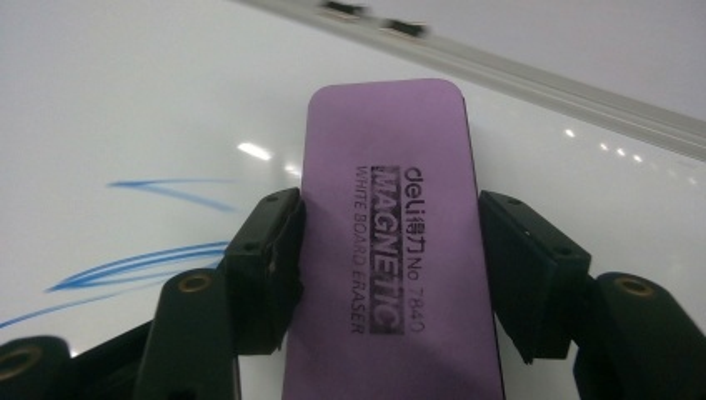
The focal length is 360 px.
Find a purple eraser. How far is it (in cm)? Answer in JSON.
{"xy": [393, 329], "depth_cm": 7.9}
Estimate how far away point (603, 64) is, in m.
0.167
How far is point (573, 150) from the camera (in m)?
0.139
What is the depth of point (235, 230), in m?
0.132
